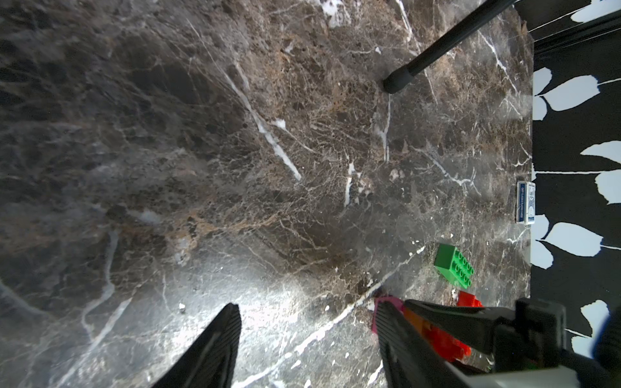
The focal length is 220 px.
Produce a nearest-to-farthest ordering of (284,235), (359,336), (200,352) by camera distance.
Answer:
(200,352) < (284,235) < (359,336)

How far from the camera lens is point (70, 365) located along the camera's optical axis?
0.10 metres

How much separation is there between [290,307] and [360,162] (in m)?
0.14

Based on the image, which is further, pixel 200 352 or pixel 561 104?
pixel 561 104

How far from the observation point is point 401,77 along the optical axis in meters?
0.21

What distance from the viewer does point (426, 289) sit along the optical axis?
0.28 meters

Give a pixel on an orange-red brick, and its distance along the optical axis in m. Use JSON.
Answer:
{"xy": [443, 339], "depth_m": 0.186}

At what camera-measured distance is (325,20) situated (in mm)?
186

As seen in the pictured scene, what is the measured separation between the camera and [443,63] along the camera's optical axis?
0.30 metres

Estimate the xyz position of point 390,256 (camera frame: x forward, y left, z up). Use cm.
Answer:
(23.8, -9.4, -7.0)

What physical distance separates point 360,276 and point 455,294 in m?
0.22

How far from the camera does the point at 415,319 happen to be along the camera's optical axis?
20.1 centimetres

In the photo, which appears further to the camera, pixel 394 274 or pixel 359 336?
pixel 394 274

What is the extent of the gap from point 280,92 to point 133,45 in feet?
0.28

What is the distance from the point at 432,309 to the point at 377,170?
0.418ft

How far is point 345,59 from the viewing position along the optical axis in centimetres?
19.9

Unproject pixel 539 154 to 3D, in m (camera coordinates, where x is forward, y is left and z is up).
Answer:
(0.621, -0.673, 0.090)

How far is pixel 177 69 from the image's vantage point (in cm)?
12.5
